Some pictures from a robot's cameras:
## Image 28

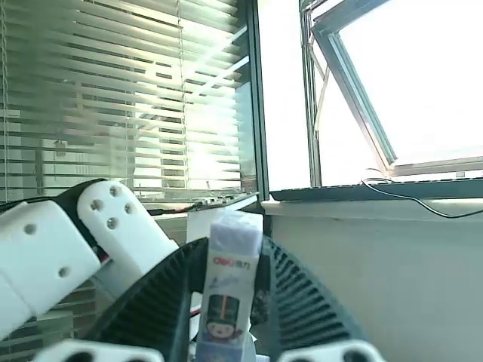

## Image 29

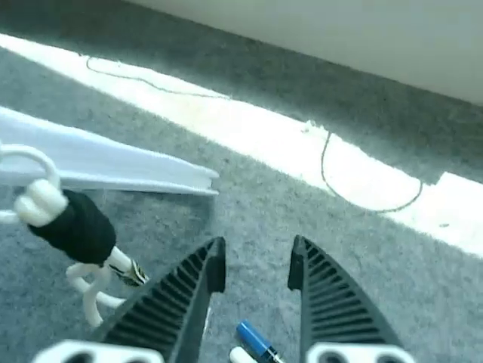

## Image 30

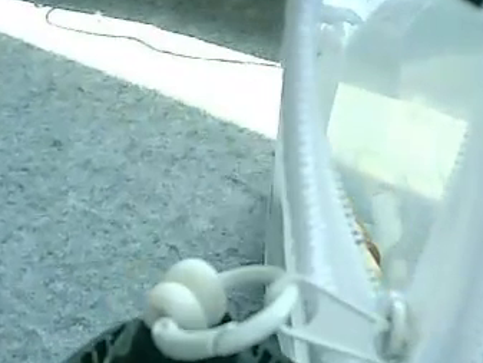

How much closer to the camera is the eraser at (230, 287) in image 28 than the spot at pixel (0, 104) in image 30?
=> 289 millimeters
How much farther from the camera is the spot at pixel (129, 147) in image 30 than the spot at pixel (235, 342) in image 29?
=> 138 millimeters
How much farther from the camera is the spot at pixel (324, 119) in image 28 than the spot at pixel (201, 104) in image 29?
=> 529 millimeters
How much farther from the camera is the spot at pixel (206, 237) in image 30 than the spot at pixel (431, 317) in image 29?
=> 72 millimeters
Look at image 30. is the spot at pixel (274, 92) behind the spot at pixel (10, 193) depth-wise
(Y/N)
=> Y
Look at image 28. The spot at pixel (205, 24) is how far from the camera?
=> 761 millimeters
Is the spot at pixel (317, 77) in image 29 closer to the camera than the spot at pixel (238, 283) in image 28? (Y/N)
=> N
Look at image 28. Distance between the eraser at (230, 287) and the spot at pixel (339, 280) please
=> 555 millimeters
